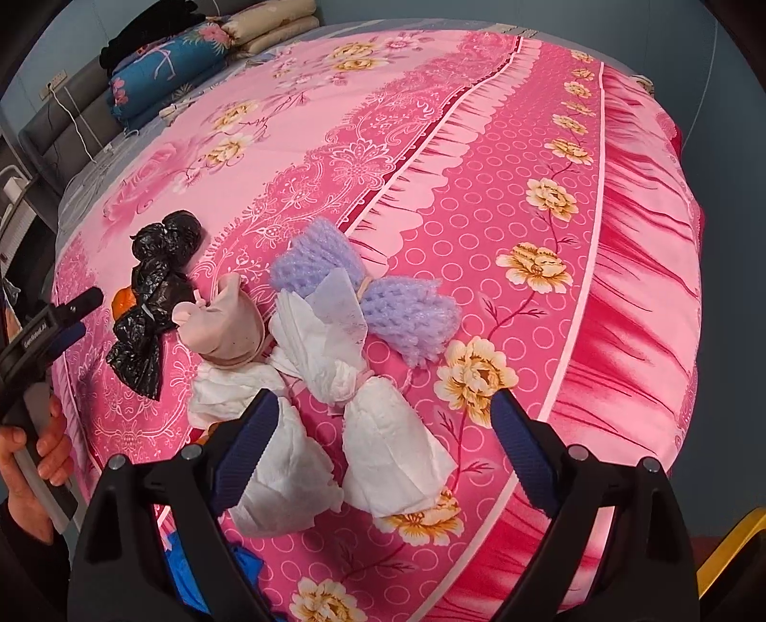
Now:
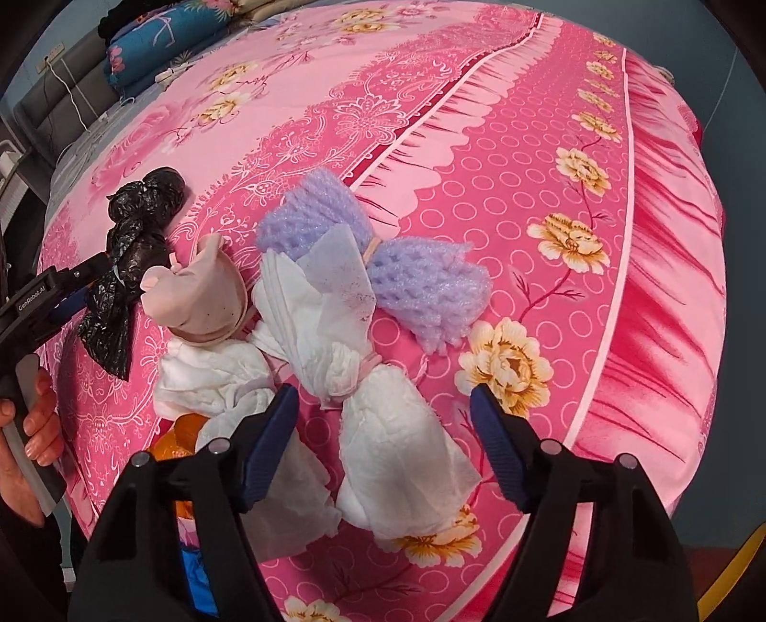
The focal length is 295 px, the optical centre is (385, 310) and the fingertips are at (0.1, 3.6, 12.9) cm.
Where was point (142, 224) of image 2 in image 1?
[168, 264]
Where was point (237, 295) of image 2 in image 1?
[256, 326]
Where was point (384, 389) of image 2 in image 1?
[374, 394]
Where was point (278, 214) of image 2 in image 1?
[288, 258]
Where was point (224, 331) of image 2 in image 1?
[247, 356]
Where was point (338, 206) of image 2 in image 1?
[336, 252]
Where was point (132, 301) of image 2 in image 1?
[161, 331]
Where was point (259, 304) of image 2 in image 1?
[275, 333]
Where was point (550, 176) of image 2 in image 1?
[519, 208]
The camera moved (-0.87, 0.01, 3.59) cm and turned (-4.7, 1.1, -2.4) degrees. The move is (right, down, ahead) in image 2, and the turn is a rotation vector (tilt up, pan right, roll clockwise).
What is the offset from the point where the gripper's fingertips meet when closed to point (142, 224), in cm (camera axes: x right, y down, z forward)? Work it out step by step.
In image 1: (168, 264)
Lens distortion: too large to triangulate
Estimated depth ~ 16.0 cm
Right of the camera ~ -18.5 cm
Down from the camera ~ -6.6 cm
From the fingertips = (right, down, depth) - fingertips = (-18.5, -6.6, 16.0) - (0.1, 3.6, 12.9) = (-18.6, -10.2, 3.1) cm
Between the fingers? no
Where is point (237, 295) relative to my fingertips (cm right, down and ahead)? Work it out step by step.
In image 1: (256, 326)
Lens distortion: too large to triangulate
Estimated depth ~ 14.0 cm
Right of the camera ~ -7.7 cm
Down from the camera ~ -0.8 cm
From the fingertips = (right, down, depth) - fingertips = (-7.7, -0.8, 14.0) - (0.1, 3.6, 12.9) = (-7.8, -4.4, 1.1) cm
Between the fingers? no
